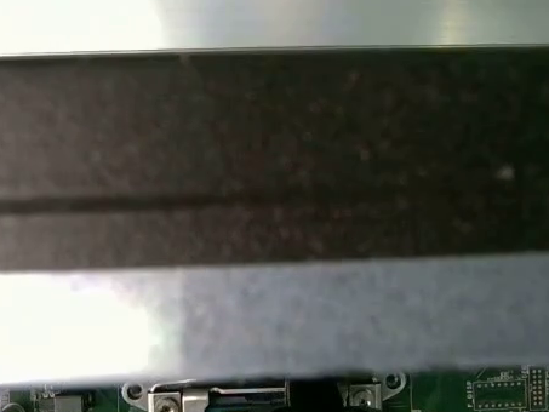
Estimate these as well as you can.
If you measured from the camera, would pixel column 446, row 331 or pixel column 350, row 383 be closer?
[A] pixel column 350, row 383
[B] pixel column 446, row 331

B

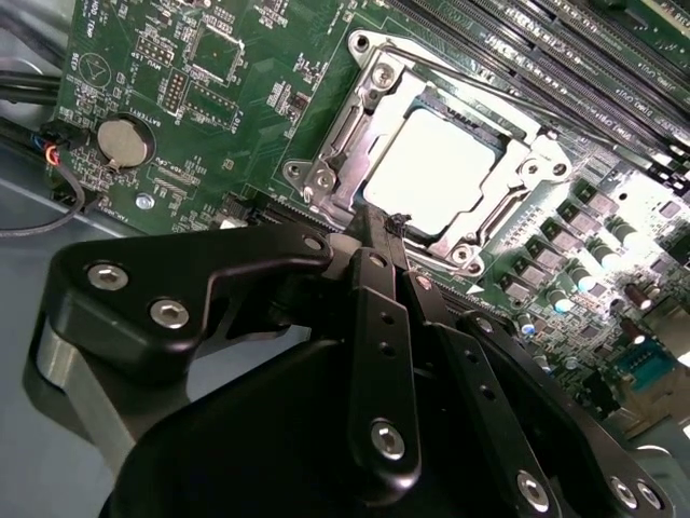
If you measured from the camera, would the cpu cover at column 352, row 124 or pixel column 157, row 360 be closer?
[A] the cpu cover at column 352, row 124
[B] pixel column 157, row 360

B

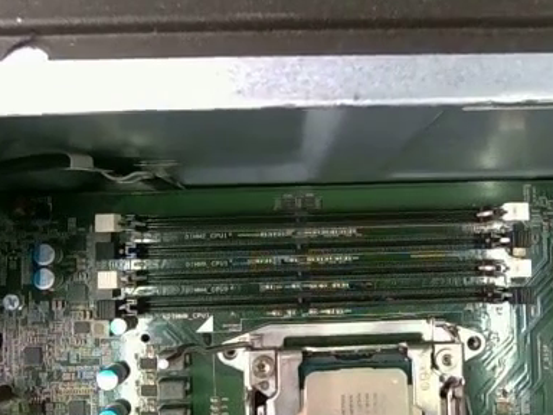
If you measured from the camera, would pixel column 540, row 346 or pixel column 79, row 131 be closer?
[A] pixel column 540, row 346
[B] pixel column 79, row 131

B

